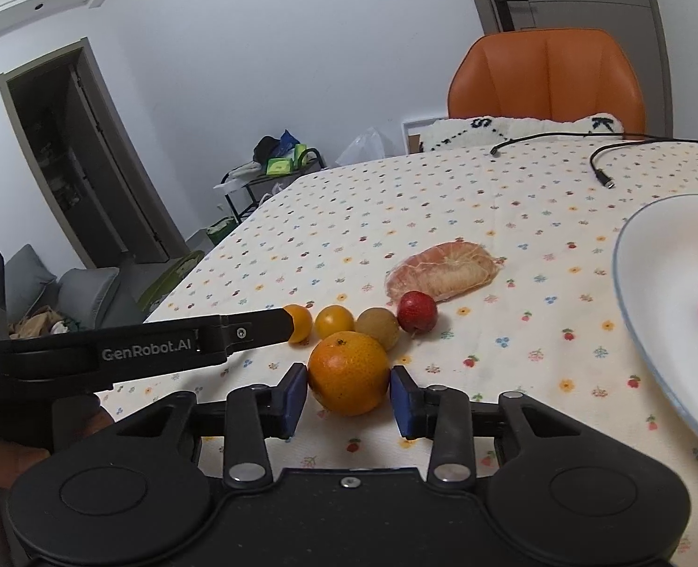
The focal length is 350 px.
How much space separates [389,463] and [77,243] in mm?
2472

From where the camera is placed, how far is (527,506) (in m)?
0.043

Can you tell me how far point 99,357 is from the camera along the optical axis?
0.099 meters

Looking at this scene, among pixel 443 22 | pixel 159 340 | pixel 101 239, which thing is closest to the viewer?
pixel 159 340

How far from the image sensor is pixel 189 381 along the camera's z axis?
0.234 m

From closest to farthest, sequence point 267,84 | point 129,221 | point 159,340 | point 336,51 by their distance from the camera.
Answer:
1. point 159,340
2. point 336,51
3. point 267,84
4. point 129,221

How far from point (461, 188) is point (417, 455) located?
0.904ft

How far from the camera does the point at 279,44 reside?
1.517 meters

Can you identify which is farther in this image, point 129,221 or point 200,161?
point 129,221

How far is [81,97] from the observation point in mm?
1803

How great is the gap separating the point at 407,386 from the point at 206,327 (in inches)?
3.04

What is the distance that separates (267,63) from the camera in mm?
1613

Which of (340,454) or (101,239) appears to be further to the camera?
(101,239)

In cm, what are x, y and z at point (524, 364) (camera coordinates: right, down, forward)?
(8.9, 4.1, 15.8)

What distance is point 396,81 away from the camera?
1471mm

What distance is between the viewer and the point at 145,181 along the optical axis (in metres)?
2.264

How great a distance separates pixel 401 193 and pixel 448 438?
0.331m

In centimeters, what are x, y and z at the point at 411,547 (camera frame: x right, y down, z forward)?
(0.9, 3.8, 3.9)

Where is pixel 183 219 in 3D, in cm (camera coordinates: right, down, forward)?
(-134.6, -52.2, 259.8)

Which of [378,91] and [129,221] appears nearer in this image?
[378,91]

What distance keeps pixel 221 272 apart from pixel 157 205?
2.492 m

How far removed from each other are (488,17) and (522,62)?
0.802 metres

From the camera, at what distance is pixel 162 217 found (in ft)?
7.994
